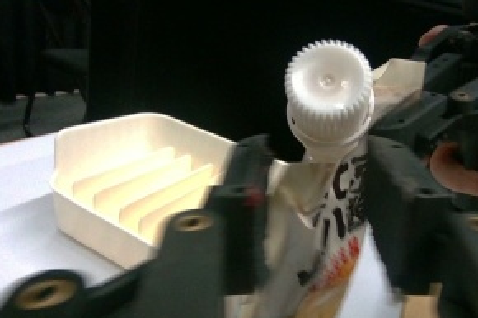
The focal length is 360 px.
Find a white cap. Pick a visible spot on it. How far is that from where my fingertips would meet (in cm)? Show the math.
Where the fingertips would meet: pixel (314, 178), depth ≈ 11.4 cm
White cap: pixel (328, 73), depth ≈ 12.1 cm
Ahead = object depth - fingertip depth = 12.1 - 11.4 = 0.7 cm
Right of the fingertips ≈ 0.6 cm
Down from the fingertips ≈ -3.5 cm
Total distance = √(ahead² + right² + down²) = √(0.7² + 0.6² + (-3.5)²) = 3.6 cm
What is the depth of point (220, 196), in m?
0.080
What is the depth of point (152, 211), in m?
0.291
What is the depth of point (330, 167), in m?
0.132
